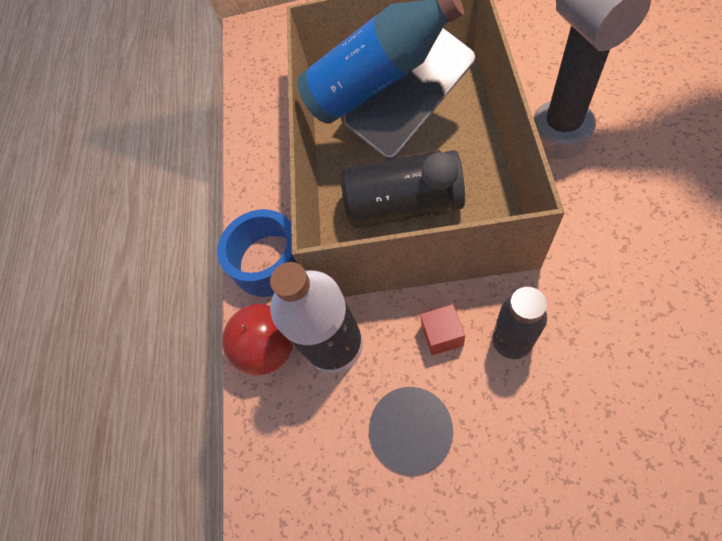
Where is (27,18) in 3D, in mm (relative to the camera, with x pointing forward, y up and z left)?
(2178, 1168, 1544)

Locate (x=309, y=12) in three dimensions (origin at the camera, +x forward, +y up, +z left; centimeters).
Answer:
(63.5, 34.9, 7.0)

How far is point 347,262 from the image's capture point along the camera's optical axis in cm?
48.7

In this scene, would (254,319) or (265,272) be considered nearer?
(254,319)

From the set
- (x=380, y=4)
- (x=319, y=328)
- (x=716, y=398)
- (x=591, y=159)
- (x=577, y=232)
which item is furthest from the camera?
(x=380, y=4)

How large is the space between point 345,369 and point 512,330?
188mm

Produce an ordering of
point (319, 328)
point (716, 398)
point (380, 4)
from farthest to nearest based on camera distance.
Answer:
1. point (380, 4)
2. point (716, 398)
3. point (319, 328)

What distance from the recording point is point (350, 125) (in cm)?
55.5

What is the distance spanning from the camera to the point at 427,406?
0.49m

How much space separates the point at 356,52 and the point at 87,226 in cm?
142.0

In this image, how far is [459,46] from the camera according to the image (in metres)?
0.55

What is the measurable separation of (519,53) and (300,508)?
0.67 m

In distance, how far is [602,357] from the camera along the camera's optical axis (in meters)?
0.49

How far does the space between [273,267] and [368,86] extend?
226 mm

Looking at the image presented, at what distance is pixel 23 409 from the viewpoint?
4.326 feet

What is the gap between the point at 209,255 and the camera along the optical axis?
4.742 ft

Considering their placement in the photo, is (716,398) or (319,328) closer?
(319,328)

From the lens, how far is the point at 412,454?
47.3 centimetres

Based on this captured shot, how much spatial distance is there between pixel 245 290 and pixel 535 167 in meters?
0.36

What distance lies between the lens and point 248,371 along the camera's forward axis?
0.50 metres

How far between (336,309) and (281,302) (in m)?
0.05

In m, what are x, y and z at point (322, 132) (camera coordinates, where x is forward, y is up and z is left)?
(0.680, 0.200, 0.055)

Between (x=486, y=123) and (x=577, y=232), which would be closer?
(x=577, y=232)
